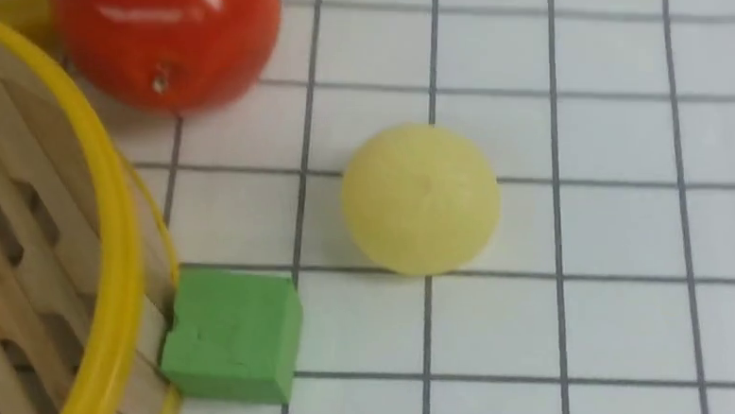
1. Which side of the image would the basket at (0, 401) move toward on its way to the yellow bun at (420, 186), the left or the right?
right
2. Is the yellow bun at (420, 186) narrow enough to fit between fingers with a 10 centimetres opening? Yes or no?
Yes.
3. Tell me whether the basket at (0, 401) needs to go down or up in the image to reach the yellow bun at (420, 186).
up
